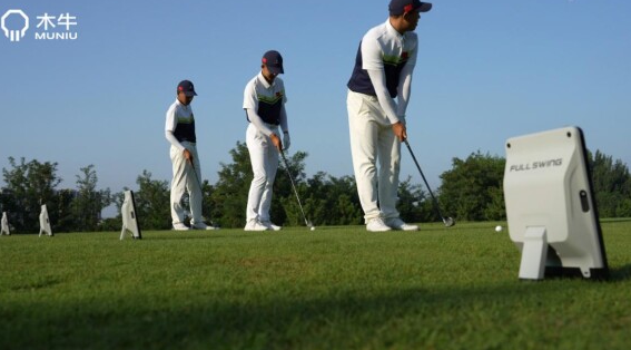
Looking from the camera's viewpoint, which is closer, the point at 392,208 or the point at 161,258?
the point at 161,258

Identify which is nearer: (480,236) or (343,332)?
(343,332)

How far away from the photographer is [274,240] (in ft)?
20.8

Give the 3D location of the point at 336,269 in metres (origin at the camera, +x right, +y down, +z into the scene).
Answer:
(0.11, 0.51, 3.73)

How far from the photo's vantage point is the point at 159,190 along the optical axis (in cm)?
3399

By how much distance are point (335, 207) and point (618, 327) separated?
795 inches

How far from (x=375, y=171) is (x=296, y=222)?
12894 mm

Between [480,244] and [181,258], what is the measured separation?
215 cm

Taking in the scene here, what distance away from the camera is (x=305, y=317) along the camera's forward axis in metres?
2.34

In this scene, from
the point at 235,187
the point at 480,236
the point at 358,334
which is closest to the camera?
the point at 358,334

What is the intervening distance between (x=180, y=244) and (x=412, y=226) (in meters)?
2.66

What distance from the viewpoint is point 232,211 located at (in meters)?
28.2

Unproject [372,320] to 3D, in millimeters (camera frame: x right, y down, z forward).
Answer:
(187, 478, 2258)

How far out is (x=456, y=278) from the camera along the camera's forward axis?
329 cm

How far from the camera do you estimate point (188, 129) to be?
44.0 feet

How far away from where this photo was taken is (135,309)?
261 centimetres

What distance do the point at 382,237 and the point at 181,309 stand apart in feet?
12.1

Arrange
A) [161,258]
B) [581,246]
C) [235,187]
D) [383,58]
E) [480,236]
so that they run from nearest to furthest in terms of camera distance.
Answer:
1. [581,246]
2. [161,258]
3. [480,236]
4. [383,58]
5. [235,187]

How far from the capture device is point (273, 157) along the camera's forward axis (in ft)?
35.3

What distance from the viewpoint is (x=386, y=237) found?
19.9 ft

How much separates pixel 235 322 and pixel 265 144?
8.30m

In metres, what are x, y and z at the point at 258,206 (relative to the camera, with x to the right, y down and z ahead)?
(-0.86, 0.48, 10.43)

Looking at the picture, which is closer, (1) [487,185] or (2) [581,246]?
(2) [581,246]
